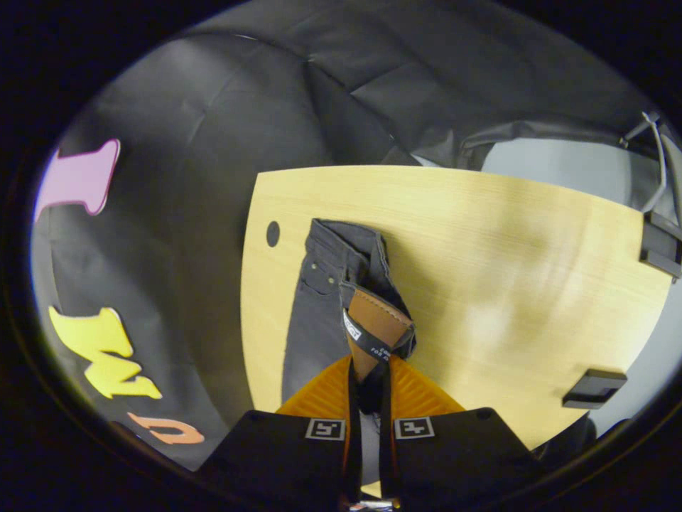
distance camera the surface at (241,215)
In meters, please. Around 0.600 m
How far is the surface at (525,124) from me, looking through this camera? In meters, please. Around 0.577 m
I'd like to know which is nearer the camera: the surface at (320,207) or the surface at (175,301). The surface at (320,207)
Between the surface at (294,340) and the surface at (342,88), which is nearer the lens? The surface at (294,340)
